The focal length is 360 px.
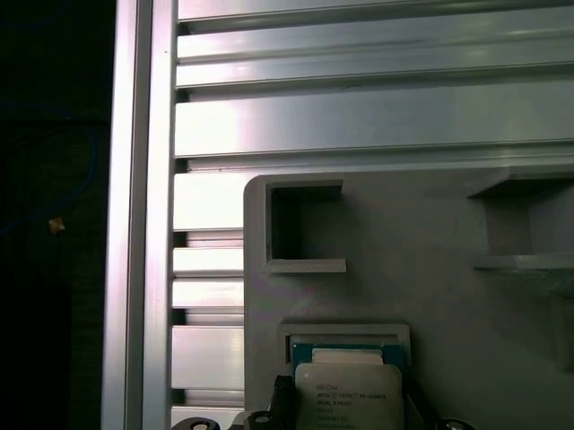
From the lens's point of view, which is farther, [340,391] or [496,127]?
[496,127]

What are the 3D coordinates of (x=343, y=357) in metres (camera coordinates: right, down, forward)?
(0.022, 0.056, 0.144)

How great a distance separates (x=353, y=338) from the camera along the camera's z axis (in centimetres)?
15.7

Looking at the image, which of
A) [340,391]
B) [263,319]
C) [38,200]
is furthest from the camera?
[38,200]

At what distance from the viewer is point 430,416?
11.9cm

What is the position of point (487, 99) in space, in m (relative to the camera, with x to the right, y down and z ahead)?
(0.100, -0.061, 0.177)

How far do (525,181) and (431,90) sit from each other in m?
0.064

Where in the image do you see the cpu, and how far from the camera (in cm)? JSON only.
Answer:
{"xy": [348, 396], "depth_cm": 13.2}

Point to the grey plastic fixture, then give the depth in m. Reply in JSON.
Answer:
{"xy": [421, 278], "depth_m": 0.170}

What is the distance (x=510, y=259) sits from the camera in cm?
15.6

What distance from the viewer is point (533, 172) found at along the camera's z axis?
14.0cm

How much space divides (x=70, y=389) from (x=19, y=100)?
0.937 m

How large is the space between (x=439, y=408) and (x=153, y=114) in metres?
0.202

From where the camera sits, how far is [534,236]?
0.166 meters

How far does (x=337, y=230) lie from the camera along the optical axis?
0.172 metres

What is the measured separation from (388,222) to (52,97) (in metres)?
1.338

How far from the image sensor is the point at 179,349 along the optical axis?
0.175 m

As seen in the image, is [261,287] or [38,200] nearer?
[261,287]

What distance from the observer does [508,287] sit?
16.9 cm
